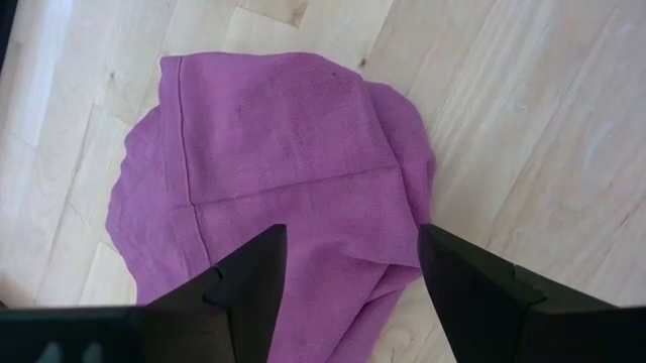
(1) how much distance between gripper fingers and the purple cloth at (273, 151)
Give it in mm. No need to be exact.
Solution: 74 mm
